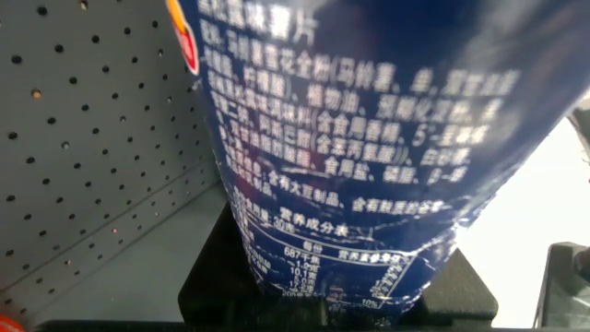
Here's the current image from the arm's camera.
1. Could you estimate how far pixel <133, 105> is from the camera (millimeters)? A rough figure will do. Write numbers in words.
two hundred eighty millimetres
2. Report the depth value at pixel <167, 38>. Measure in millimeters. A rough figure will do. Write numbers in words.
two hundred seventy-seven millimetres
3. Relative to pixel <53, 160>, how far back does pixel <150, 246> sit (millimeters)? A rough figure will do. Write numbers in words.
one hundred twenty-two millimetres
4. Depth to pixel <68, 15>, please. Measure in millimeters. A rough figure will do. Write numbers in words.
two hundred six millimetres
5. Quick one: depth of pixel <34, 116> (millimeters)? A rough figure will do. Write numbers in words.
two hundred eighteen millimetres
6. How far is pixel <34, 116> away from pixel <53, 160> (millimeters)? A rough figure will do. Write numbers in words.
forty-one millimetres
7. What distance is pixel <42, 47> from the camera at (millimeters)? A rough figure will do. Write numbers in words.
two hundred three millimetres
